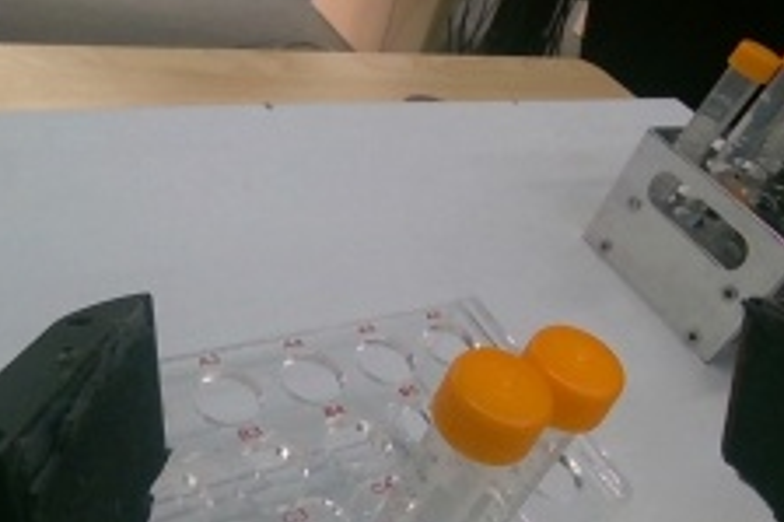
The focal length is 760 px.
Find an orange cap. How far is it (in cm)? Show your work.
Position in the image: (495, 397)
Endpoints: (466, 453), (519, 358)
Size in the image = sqrt((519 - 466)^2 + (453 - 358)^2) = 109 px
True size: about 2.1 cm
Distance from the camera = focal length * true size / size in the image = 760 * 2.1 / 109 = 14.6 cm
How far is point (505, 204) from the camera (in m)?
0.435
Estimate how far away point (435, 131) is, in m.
0.472
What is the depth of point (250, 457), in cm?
17.7
